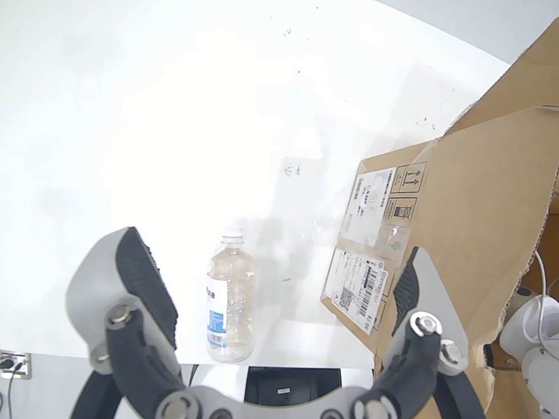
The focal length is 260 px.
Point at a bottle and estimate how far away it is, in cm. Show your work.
Position in the image: (231, 271)
Edge pixels: (230, 227), (230, 362)
Size in the image = 362 - 227 = 135 px
True size ≈ 18.3 cm
Distance from the camera = focal length × true size / size in the image = 260 × 18.3 / 135 = 35.2 cm
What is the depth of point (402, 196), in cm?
26.4
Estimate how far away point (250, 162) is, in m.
0.374
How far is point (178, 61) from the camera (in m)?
0.335
